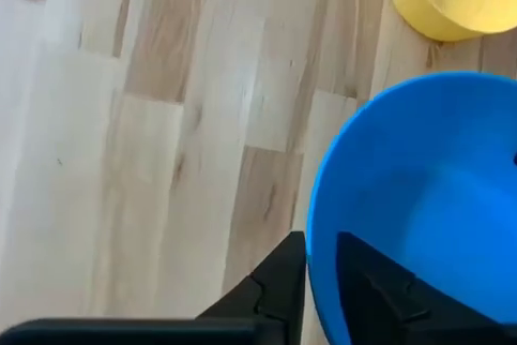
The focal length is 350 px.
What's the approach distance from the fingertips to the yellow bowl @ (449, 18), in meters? Approx. 0.159 meters.
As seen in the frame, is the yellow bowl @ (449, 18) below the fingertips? No.
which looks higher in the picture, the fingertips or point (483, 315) In the picture, the fingertips appear higher than point (483, 315).
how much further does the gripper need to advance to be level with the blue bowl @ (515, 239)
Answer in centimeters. About 2.8 centimeters along the axis.
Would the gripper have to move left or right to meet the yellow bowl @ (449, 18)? Right for the yellow bowl @ (449, 18).
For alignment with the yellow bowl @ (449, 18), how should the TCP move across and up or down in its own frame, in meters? It's 0.095 meters right and 0.087 meters up in the gripper's frame.
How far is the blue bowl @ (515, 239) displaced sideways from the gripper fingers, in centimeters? Maybe 8.1 centimeters right.
